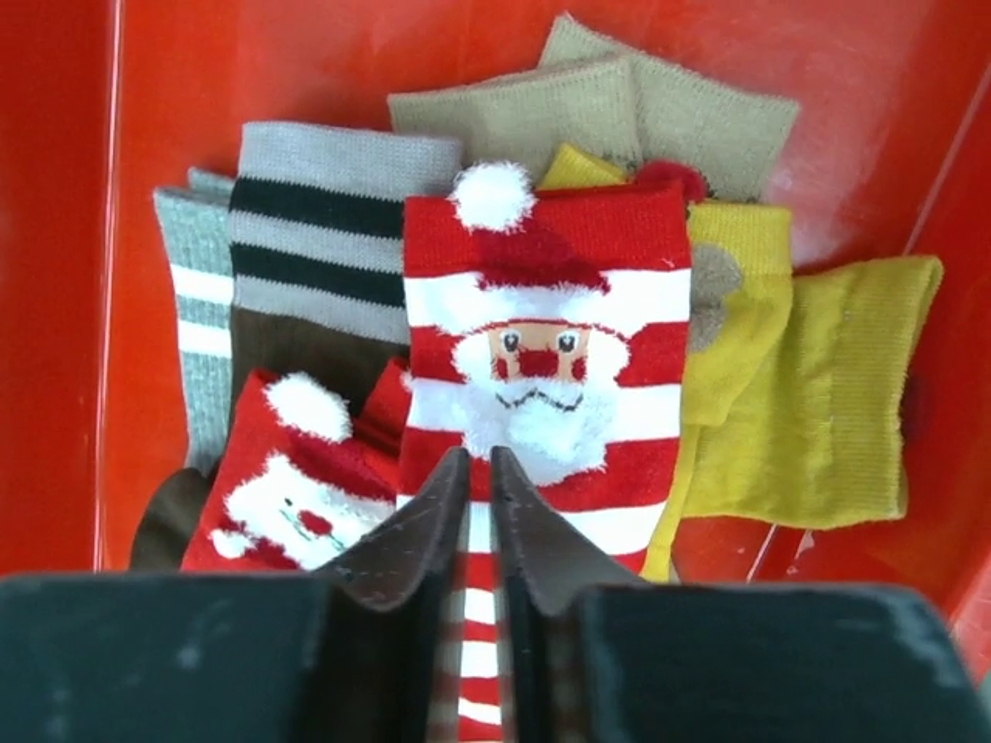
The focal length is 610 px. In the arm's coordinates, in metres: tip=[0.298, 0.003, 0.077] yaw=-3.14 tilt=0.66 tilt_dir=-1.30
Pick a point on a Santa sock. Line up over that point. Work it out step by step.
Santa sock: at (548, 302)
Spot straight below the gripper: (493, 436)
Gap right in the picture: about 0.014 m
Gap up in the picture: about 0.037 m
Picture right, in the arm's axes = (cos(yaw), sin(yaw)) = (cos(-3.14), sin(-3.14)) = (-1.000, -0.002)
Picture up, in the arm's axes = (-sin(yaw), cos(yaw)) = (0.002, -1.000)
Move = gap right * picture right + gap up * picture up = 0.014 * (-1.000, -0.002) + 0.037 * (0.002, -1.000) = (-0.014, -0.037) m
New position = tip + move = (0.298, 0.003) + (-0.014, -0.037) = (0.284, -0.034) m
Length of the move = sqrt((-0.014)^2 + (-0.037)^2) = 0.040 m
Lined up already (within 0.02 m)? 0.040 >= 0.02, so no
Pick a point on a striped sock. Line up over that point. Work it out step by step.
Striped sock: at (315, 225)
Spot straight below the gripper: (493, 436)
Gap right in the picture: about -0.056 m
Gap up in the picture: about 0.056 m
Picture right, in the arm's axes = (cos(yaw), sin(yaw)) = (cos(-3.14), sin(-3.14)) = (-1.000, -0.002)
Picture up, in the arm's axes = (-sin(yaw), cos(yaw)) = (0.002, -1.000)
Move = gap right * picture right + gap up * picture up = -0.056 * (-1.000, -0.002) + 0.056 * (0.002, -1.000) = (0.056, -0.056) m
New position = tip + move = (0.298, 0.003) + (0.056, -0.056) = (0.354, -0.053) m
Length of the move = sqrt(0.056^2 + (-0.056)^2) = 0.079 m
Lined up already (within 0.02 m)? 0.079 >= 0.02, so no
